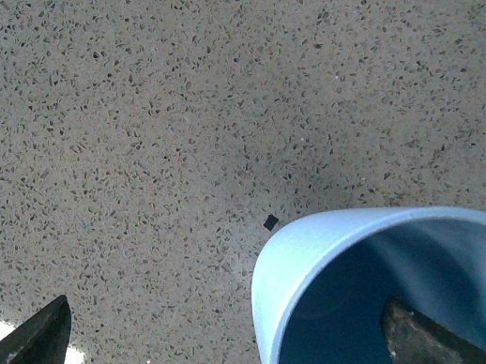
Camera view: the blue cup at (x=335, y=249) left or right of the gripper?
Right
In the eye-in-hand camera, how far vertically is the blue cup at (x=335, y=249) from the gripper's approach line, in centimetres? A rough figure will do. Spell it out.
Two centimetres up
